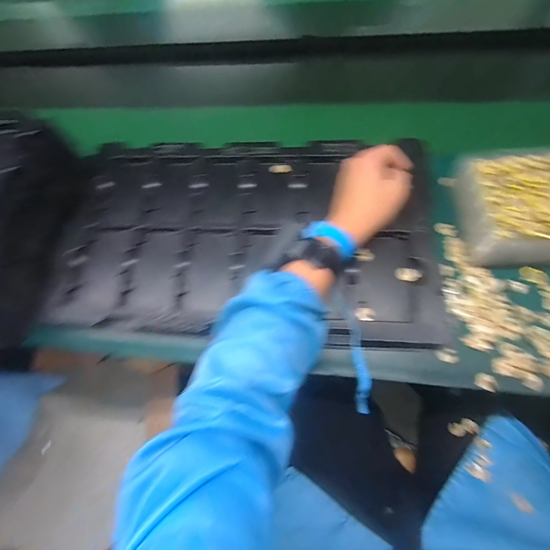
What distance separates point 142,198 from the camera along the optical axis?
1.601 feet

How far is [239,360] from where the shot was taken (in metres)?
0.295

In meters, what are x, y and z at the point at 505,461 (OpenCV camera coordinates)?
(0.334, 0.271, 0.430)

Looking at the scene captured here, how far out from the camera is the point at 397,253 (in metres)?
0.416

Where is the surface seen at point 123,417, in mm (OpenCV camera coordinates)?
(-594, 560, 1165)

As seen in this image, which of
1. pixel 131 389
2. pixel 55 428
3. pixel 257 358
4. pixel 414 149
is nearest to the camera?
pixel 257 358

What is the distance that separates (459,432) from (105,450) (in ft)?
3.911

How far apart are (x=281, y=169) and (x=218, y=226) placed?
0.146 m

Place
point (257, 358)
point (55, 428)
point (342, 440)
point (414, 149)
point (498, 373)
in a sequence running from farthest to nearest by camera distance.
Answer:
point (55, 428) > point (342, 440) > point (414, 149) > point (498, 373) > point (257, 358)

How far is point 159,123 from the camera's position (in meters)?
0.549

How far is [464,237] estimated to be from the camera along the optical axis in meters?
0.416

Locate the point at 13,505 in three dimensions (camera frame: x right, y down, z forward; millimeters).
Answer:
(-822, 724, 933)

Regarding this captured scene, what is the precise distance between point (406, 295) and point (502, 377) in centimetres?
14.0

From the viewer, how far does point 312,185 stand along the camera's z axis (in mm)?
466

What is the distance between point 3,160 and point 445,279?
0.645 meters

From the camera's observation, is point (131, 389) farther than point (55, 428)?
Yes

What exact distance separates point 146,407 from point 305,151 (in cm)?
119.2

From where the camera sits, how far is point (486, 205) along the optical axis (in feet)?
1.233

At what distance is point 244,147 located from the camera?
1.668 ft

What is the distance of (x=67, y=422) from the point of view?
40.64 inches

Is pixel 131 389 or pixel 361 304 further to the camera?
pixel 131 389

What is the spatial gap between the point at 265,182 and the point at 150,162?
0.207m
